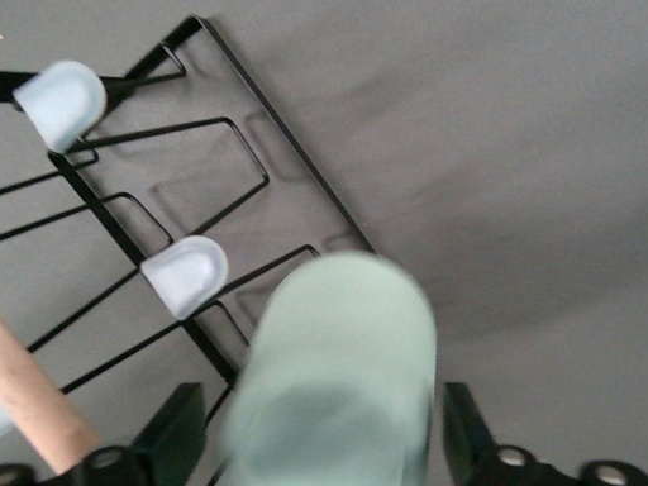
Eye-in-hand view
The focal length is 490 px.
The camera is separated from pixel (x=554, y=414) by 30.7 cm.
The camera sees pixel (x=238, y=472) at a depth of 13.9 cm.
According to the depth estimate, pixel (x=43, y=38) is 29.7 cm from the camera.
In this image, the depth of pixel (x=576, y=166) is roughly 26.5 cm.
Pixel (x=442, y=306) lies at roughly 30.0 cm from the camera.
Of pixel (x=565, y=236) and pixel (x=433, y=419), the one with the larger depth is pixel (x=433, y=419).
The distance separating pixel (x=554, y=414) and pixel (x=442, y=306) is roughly 10.3 cm.
